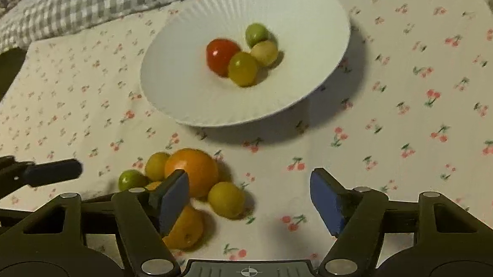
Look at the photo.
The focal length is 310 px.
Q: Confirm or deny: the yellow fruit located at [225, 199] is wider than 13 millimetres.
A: Yes
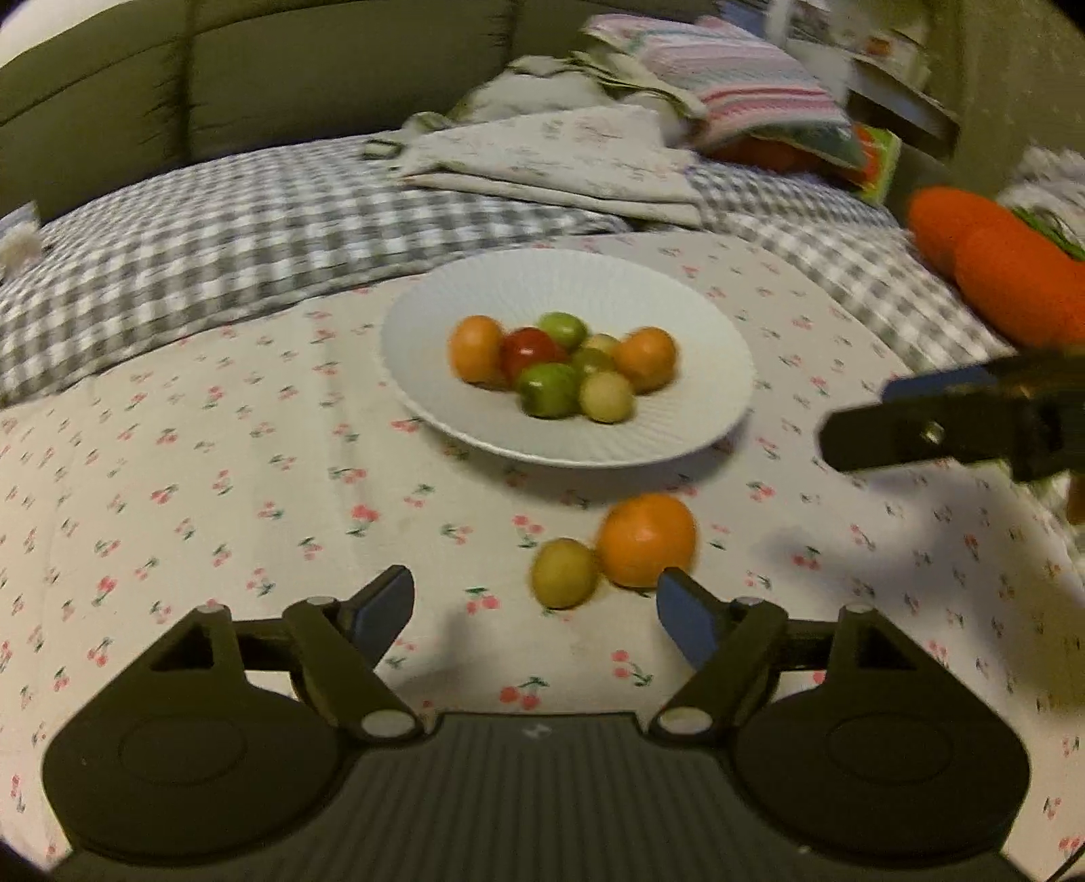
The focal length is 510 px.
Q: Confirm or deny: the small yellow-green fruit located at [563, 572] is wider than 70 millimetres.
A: No
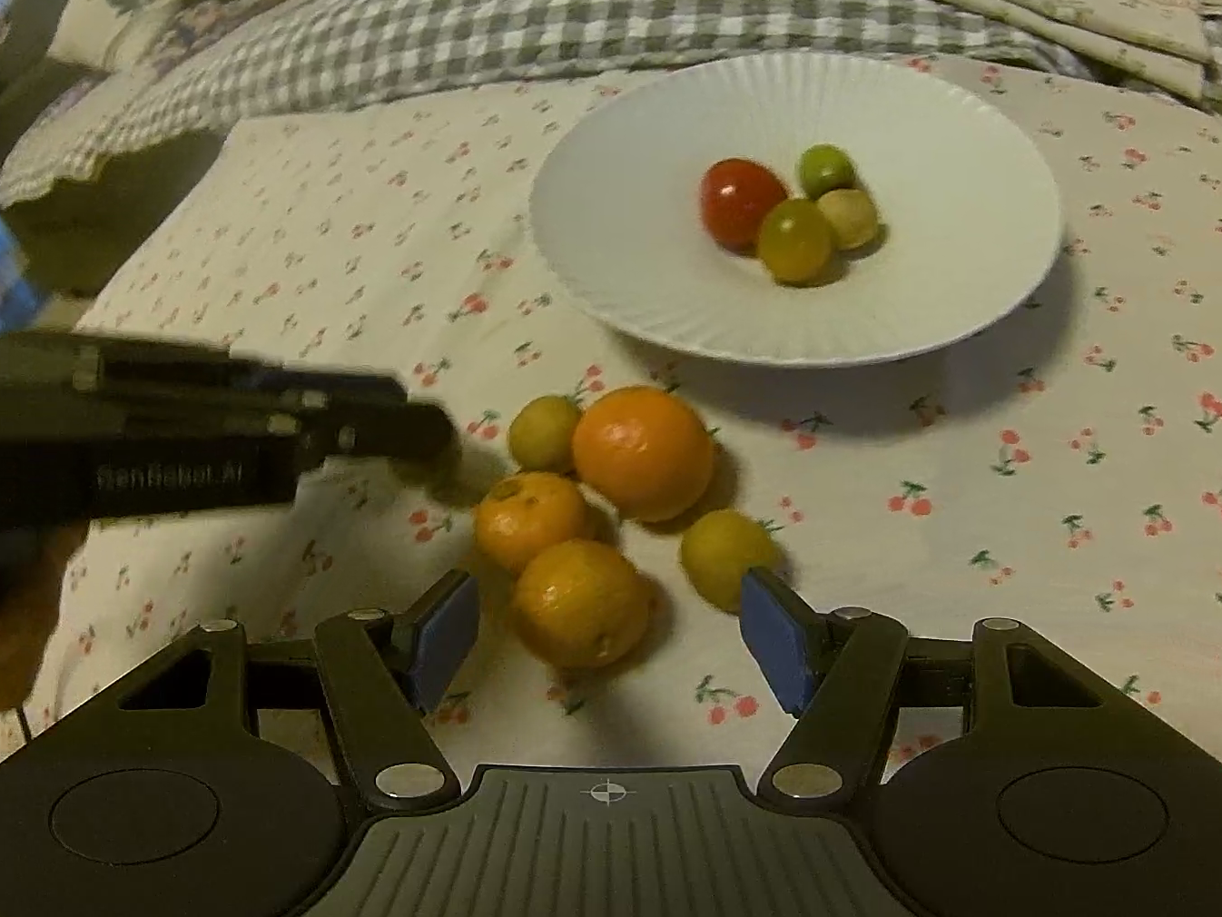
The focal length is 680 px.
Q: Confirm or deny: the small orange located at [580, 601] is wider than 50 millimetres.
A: No
